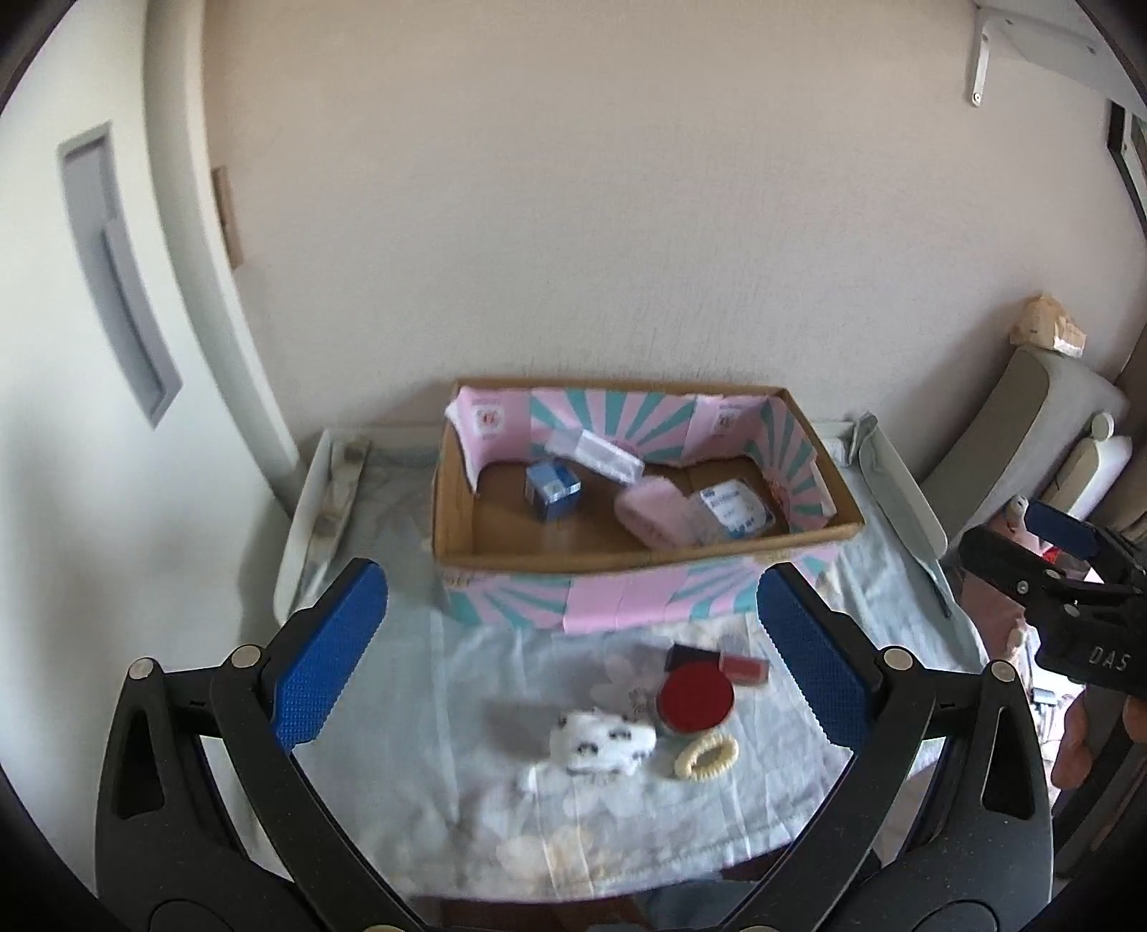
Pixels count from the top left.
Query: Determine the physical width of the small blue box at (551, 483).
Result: 5.2 centimeters
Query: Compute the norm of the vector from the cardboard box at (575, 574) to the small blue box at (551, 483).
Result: I'd say 12.8 centimeters.
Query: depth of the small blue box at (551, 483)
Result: Somewhere near 39.0 centimeters.
